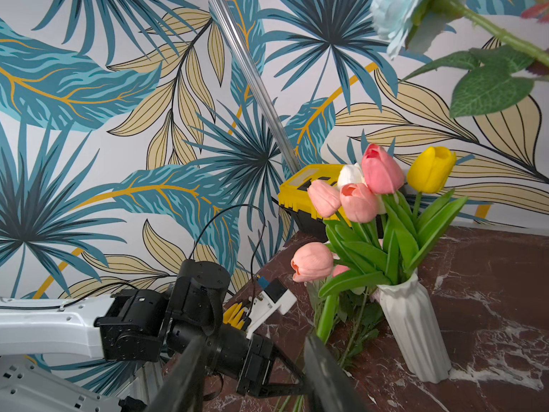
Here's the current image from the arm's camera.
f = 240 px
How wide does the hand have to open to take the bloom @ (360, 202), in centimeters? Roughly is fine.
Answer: 4 centimeters
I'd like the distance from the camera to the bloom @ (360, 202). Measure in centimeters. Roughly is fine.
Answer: 23 centimeters
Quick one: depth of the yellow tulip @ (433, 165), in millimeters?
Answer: 230 millimeters
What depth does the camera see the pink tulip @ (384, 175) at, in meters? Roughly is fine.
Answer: 0.22 meters
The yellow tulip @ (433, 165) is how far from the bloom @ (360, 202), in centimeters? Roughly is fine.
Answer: 8 centimeters
